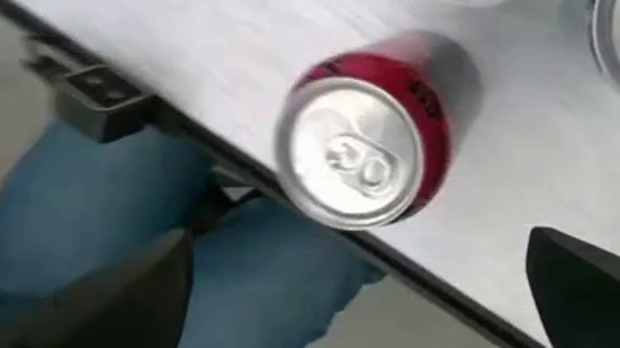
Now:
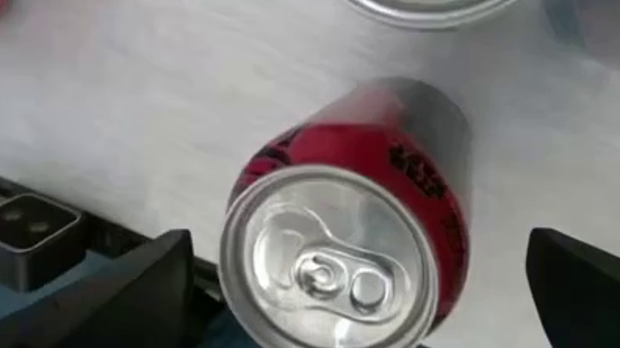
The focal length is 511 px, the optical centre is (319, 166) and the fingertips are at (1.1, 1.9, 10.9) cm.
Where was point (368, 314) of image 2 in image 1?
[369, 190]
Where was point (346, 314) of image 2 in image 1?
[354, 186]
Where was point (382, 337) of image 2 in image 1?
[374, 208]
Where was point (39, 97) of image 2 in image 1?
out of view
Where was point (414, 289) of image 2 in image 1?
[404, 180]
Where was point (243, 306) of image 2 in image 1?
[282, 168]
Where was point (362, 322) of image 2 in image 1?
[363, 194]
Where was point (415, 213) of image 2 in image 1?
[418, 129]
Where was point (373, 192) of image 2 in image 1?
[394, 107]
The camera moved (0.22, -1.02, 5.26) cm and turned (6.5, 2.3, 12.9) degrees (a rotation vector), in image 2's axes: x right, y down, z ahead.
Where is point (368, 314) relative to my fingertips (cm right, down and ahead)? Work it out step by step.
Same point in image 1: (369, 190)
Lens distortion: small
Without the rotation = (369, 190) rotated by (-6.5, -2.3, -12.9) degrees = (360, 238)
Disparity in y = 238 − 314 = -76 px
Pixels from centre = 238 − 166 = 72 px
Depth = (focal length × move down − pixels from centre × move ahead) / disparity = (511 × (-1.02) − 72 × 5.26) / (-76) = (-521.22 − 378.72) / (-76) = -899.94 / (-76) = 11.8 cm
Right of the camera = (x − centre x) × depth / focal length = (368 − 319) × 11.8 / 511 = 1.1 cm
Down from the camera = (y − centre y) × depth / focal length = (314 − 166) × 11.8 / 511 = 3.4 cm
From the fingertips = (right, down, depth) − fingertips = (1.1, 3.4, 11.8) − (1.1, 1.9, 10.9) = (0.0, 1.5, 0.9) cm
Is that point where the fingertips would close? maybe
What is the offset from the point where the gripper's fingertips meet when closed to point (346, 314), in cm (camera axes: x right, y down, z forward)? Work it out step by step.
Same point in image 1: (354, 186)
Lens distortion: small
Without the rotation = (354, 186) rotated by (-6.5, -2.3, -12.9) degrees = (344, 238)
Disparity in y = 238 − 314 = -76 px
Pixels from centre = 238 − 166 = 72 px
Depth = (focal length × move down − pixels from centre × move ahead) / disparity = (511 × (-1.02) − 72 × 5.26) / (-76) = (-521.22 − 378.72) / (-76) = -899.94 / (-76) = 11.8 cm
Right of the camera = (x − centre x) × depth / focal length = (346 − 319) × 11.8 / 511 = 0.6 cm
Down from the camera = (y − centre y) × depth / focal length = (314 − 166) × 11.8 / 511 = 3.4 cm
From the fingertips = (right, down, depth) − fingertips = (0.6, 3.4, 11.8) − (1.1, 1.9, 10.9) = (-0.5, 1.5, 0.9) cm
Is that point where the fingertips would close? maybe
